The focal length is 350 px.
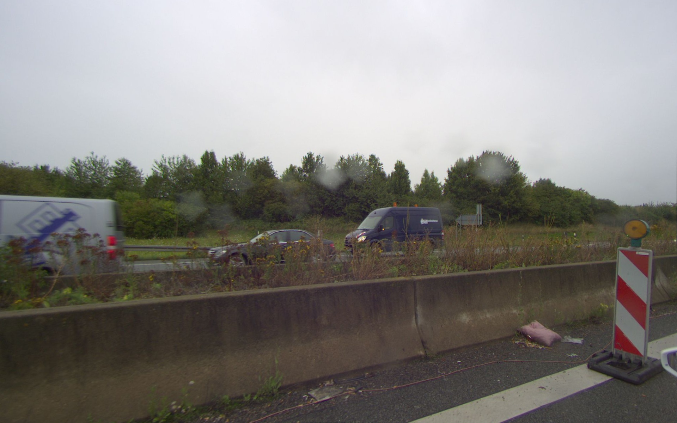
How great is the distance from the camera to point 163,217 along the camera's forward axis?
657cm

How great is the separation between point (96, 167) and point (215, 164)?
2679 cm

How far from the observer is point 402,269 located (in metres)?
4.77

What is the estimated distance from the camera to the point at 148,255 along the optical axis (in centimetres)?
624

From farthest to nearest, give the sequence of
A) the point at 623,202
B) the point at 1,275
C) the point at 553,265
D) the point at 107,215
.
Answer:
the point at 623,202, the point at 107,215, the point at 553,265, the point at 1,275

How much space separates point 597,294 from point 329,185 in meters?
47.6

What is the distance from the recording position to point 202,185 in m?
55.2

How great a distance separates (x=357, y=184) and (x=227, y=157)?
802 inches

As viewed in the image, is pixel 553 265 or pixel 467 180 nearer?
pixel 553 265

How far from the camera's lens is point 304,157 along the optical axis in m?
61.3

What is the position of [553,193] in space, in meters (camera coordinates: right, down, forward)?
(34.45, -3.22, 56.20)

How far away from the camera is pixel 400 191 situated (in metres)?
54.9

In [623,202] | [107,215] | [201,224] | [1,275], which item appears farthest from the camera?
[623,202]

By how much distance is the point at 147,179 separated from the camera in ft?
182

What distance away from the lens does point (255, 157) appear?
2388 inches

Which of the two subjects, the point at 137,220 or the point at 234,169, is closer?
the point at 137,220

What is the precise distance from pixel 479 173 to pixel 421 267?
5122 cm

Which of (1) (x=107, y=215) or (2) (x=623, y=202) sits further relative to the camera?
(2) (x=623, y=202)

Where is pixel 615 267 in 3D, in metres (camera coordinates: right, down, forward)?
(2.90, 0.54, 3.68)

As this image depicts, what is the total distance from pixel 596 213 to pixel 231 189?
58283 millimetres

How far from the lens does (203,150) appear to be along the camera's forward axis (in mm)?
58334

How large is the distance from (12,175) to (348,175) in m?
38.5

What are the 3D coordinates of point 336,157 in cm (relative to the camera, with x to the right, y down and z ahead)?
(-73, -893, 5691)
